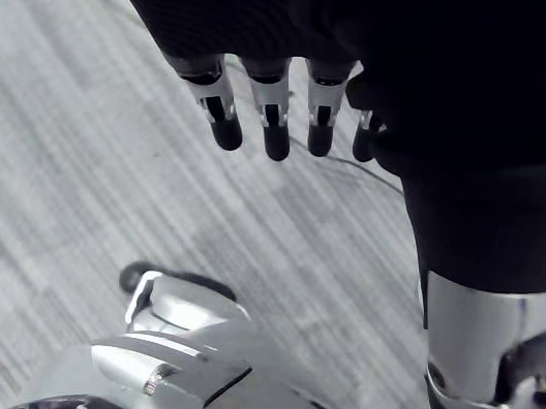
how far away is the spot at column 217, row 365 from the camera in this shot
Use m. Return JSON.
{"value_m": 0.210}
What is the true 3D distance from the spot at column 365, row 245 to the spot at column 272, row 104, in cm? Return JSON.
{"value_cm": 54.2}
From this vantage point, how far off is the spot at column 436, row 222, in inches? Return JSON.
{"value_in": 2.9}
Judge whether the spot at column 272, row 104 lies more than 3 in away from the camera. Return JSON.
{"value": true}
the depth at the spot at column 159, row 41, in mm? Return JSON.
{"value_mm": 98}
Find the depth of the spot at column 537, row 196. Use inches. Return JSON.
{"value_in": 2.3}
